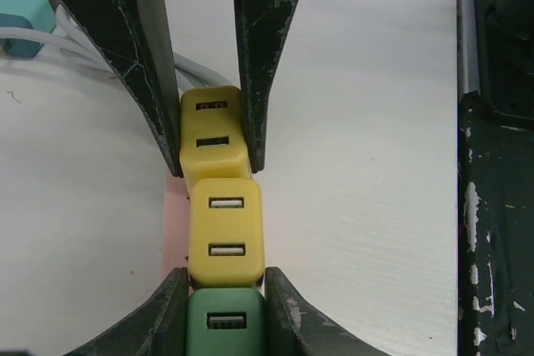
**Sweeping your eyes across this photo in one direction, from which side, right or left, should you start so that the yellow plug @ (226, 233) is seen before the dark teal plug @ (32, 16)?**
right

**If the yellow plug @ (226, 233) is ranked as less distant from the camera than the dark teal plug @ (32, 16), is that ranking correct or wrong?**
correct

**If the image were rotated 90 degrees counterclockwise, would the dark teal plug @ (32, 16) be below or above the yellow plug @ (226, 233)?**
below

**Does reaching the yellow plug @ (226, 233) with the camera take a longer move than reaching the dark teal plug @ (32, 16)?**
no

